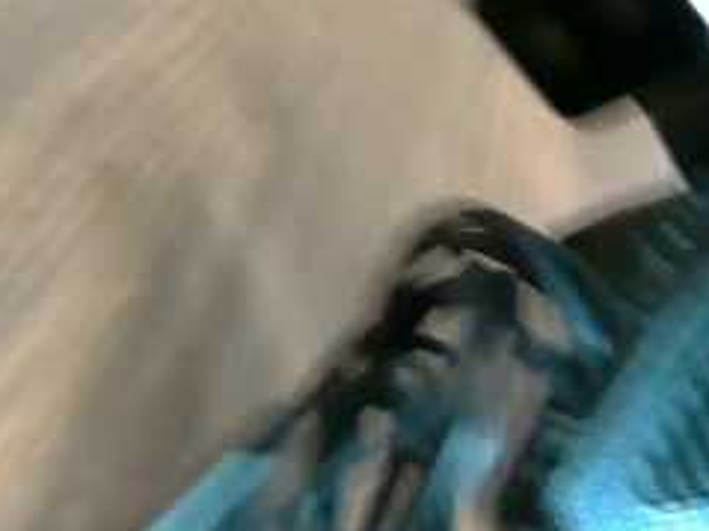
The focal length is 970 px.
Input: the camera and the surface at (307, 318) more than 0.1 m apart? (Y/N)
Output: Y
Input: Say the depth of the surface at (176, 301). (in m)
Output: 0.280 m
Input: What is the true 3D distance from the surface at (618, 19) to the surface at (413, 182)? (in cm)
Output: 23.9 cm
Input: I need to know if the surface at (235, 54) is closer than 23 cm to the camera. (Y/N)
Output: N
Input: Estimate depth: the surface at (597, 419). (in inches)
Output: 5.4 in
